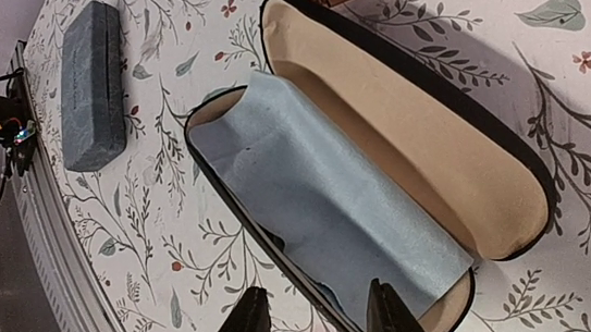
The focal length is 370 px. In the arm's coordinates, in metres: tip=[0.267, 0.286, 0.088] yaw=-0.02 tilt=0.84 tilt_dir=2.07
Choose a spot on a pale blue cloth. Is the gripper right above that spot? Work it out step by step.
Pale blue cloth: at (351, 228)
Spot straight below the gripper: (387, 267)
Error right in the picture ≈ -0.017 m
Error up in the picture ≈ 0.017 m
Picture right, in the arm's axes = (cos(yaw), sin(yaw)) = (cos(-0.02), sin(-0.02)) = (1.000, -0.020)
Picture up, in the arm's axes = (-sin(yaw), cos(yaw)) = (0.020, 1.000)
Move = error right · picture right + error up · picture up = -0.017 · (1.000, -0.020) + 0.017 · (0.020, 1.000) = (-0.017, 0.017) m
Goal = tip + move = (0.267, 0.286) + (-0.017, 0.017) = (0.250, 0.303) m
Length of the move = √((-0.017)² + 0.017²) = 0.024 m
Lined up (within 0.02 m)? 0.024 ≥ 0.02, so no
